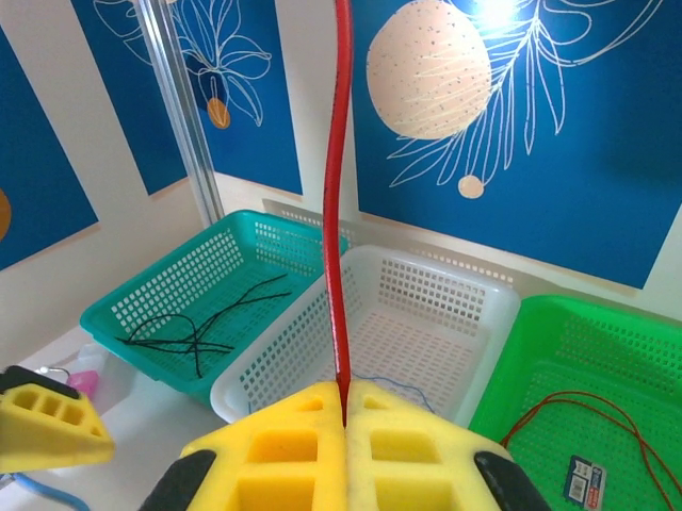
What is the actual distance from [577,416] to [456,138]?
1.250 ft

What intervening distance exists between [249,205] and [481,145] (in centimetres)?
52.5

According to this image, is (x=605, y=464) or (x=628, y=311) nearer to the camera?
(x=605, y=464)

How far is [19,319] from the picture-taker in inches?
27.82

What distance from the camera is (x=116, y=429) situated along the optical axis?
558mm

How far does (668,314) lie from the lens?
0.506m

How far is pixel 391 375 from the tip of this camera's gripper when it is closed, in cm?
51.6

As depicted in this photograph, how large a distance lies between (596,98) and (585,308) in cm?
25.5

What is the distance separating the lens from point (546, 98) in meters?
0.461

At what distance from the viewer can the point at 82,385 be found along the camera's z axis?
1.965 feet

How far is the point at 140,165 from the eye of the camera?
0.806m

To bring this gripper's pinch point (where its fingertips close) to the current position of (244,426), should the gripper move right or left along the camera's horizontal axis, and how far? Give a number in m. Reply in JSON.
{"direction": "left", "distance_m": 0.018}

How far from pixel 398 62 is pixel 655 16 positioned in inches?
10.56

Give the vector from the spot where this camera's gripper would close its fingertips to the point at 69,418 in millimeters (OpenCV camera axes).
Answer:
(-151, 58, 137)

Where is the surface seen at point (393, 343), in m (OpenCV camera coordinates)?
(0.083, 0.132, 0.631)

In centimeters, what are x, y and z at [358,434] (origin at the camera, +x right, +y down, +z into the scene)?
(0.3, 3.0, 6.9)

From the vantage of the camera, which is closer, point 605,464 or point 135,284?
point 605,464

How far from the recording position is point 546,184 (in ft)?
1.679

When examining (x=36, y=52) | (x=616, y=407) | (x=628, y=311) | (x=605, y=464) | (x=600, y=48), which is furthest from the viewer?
(x=36, y=52)

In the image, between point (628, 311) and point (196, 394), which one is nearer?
point (196, 394)

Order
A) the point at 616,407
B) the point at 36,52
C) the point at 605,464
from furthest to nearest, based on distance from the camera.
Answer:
the point at 36,52
the point at 616,407
the point at 605,464

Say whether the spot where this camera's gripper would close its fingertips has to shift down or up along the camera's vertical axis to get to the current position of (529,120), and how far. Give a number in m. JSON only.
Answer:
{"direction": "up", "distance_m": 0.191}

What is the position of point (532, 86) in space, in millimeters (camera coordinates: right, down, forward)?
(216, -189, 464)

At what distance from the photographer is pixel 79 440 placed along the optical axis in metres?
0.223

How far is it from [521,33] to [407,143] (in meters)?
0.197

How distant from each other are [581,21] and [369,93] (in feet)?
0.875

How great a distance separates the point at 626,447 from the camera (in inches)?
18.73
